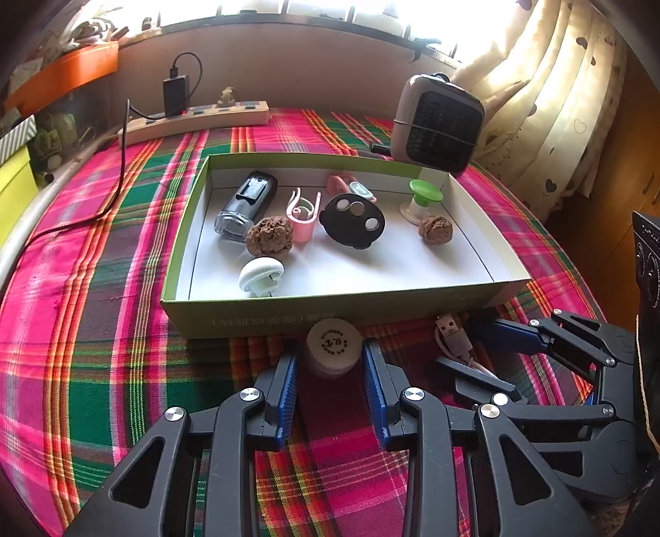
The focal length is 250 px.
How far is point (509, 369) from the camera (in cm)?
14.2
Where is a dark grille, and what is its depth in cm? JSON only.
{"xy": [437, 124], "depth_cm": 24.7}
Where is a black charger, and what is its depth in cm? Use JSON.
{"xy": [176, 91], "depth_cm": 25.0}
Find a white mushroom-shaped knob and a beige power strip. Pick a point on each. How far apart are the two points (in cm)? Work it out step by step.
White mushroom-shaped knob: at (260, 275), depth ≈ 12.4 cm
Beige power strip: at (198, 120), depth ≈ 28.8 cm
Offset in the image plane ≈ 28.7 cm
Depth offset = 28.8 − 12.4 = 16.4 cm
Total distance = √(offset in the image plane² + depth offset²) = √(28.7² + 16.4²) = 33.1 cm
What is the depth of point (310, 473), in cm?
9.1
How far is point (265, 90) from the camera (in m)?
0.416
